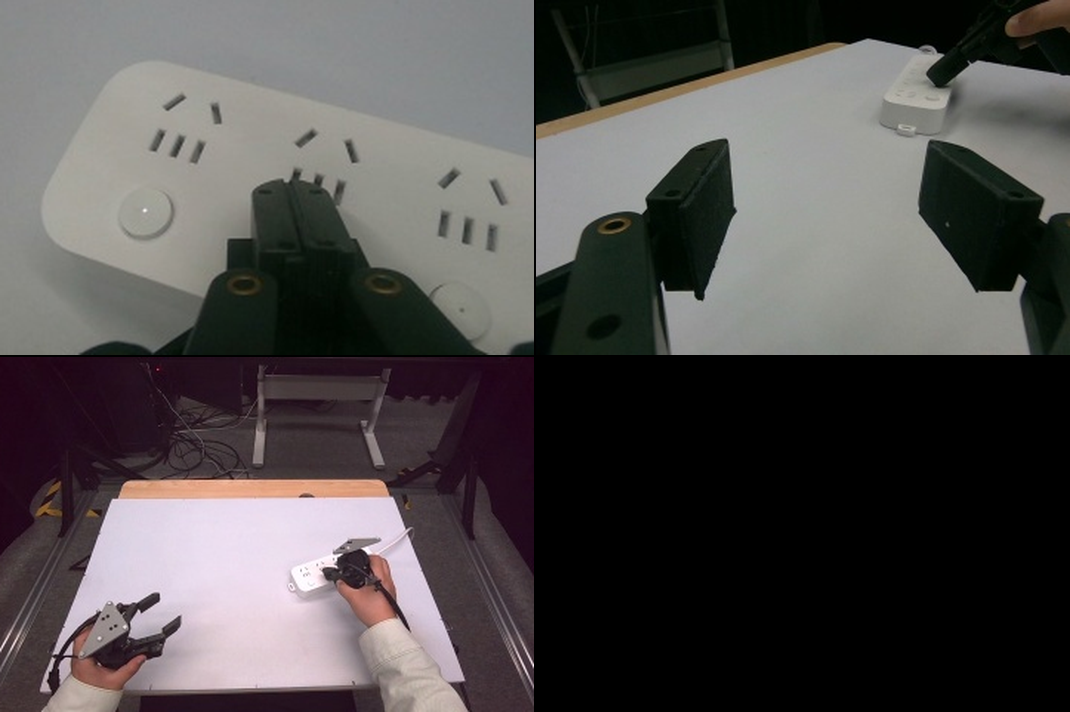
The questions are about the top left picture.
I'd like to know the distance between the power strip at (237, 152) and the round white button at (148, 214). (Unit: cm)
Answer:
3.1
Is the round white button at (148, 214) more than 3 cm in width? True or false?
Answer:
false
Please tell me the depth of the round white button at (148, 214) as seen from the camera. (Unit: cm)
Answer:
11.3
